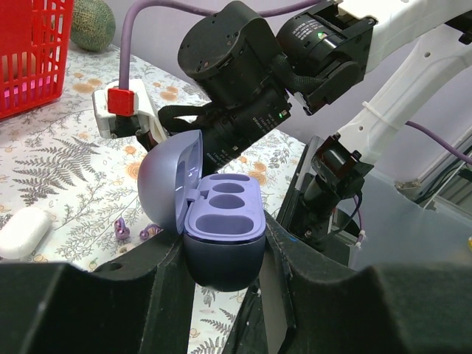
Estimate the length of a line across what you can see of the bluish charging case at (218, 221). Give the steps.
Real span ≈ 5.6 cm
Edges: (161, 143), (257, 274)
Apparent span = √((257 - 161)² + (274 - 143)²) = 162 px
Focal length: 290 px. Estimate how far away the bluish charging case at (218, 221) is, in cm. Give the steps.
Distance = focal length · real span / apparent span = 290 · 5.6 / 162 = 10.0 cm
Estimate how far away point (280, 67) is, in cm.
23.9
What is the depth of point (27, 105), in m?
0.475
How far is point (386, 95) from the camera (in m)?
0.402
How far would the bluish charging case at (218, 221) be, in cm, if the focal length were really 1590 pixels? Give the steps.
Distance = focal length · real span / apparent span = 1590 · 5.6 / 162 = 55.0 cm
